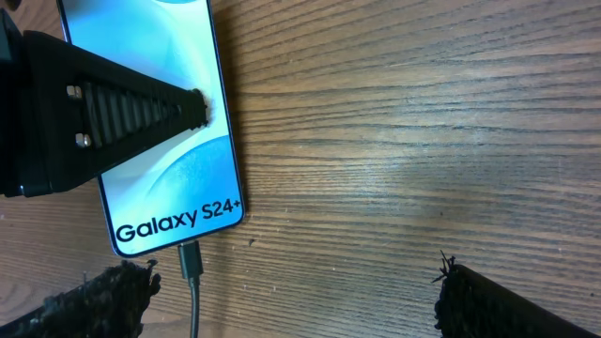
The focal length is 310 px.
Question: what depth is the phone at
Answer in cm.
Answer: 17.4 cm

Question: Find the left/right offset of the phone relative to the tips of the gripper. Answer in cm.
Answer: 7.2 cm left

